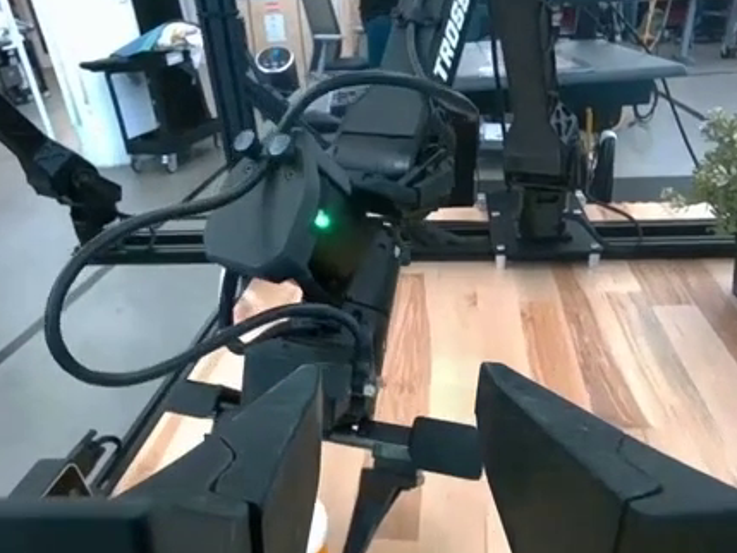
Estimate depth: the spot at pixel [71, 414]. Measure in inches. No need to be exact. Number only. 69
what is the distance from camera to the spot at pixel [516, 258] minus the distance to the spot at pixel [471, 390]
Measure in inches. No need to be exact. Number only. 8
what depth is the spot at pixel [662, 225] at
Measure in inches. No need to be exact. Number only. 28
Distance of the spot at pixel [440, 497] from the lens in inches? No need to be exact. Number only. 15
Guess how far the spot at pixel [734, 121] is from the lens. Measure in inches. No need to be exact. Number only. 20
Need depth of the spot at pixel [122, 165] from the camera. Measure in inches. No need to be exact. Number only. 154
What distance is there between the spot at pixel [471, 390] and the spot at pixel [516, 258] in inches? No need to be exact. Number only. 10
